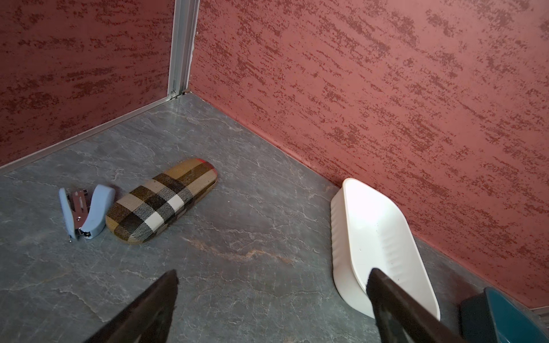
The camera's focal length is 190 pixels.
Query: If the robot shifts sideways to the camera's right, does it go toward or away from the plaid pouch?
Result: away from
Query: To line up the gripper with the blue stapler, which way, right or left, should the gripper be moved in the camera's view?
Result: left
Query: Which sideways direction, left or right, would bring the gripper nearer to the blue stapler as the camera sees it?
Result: left
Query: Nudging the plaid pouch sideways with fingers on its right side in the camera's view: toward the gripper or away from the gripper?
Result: away from the gripper
